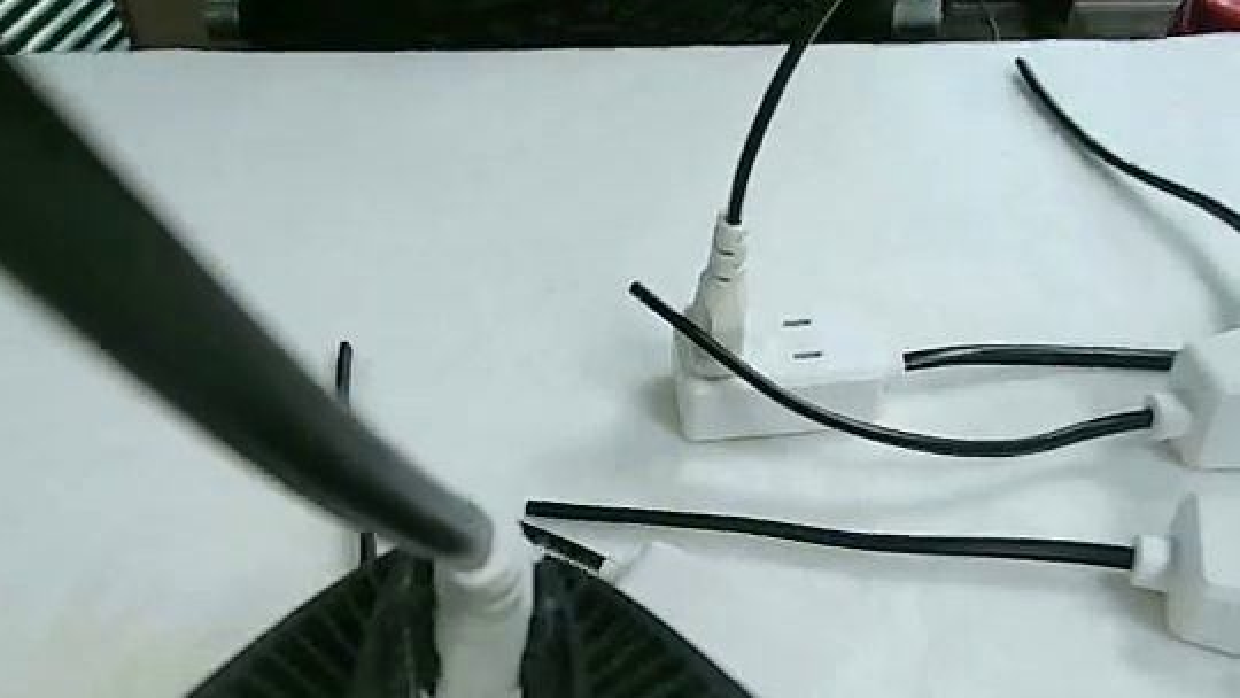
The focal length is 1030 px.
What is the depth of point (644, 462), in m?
0.268
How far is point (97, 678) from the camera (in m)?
0.238
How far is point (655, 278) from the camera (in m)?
0.321
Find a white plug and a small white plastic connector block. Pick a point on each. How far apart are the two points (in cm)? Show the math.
White plug: at (1190, 565), depth: about 21.4 cm
Small white plastic connector block: at (1197, 412), depth: about 24.0 cm
Difference in the image plane: about 3.7 cm
Depth difference = 24.0 - 21.4 = 2.6 cm
Distance = sqrt(difference in the image plane^2 + depth difference^2) = sqrt(3.7^2 + 2.6^2) = 4.5 cm
